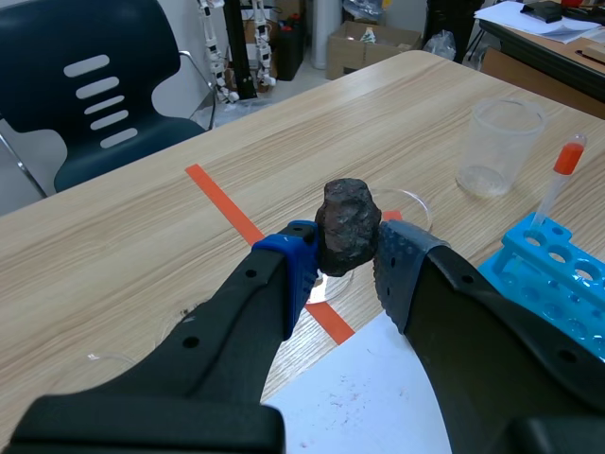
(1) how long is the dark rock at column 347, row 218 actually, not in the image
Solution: 0.035 metres
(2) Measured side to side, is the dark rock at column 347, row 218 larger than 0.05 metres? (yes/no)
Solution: No
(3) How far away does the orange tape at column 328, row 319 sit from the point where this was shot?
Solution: 0.347 metres
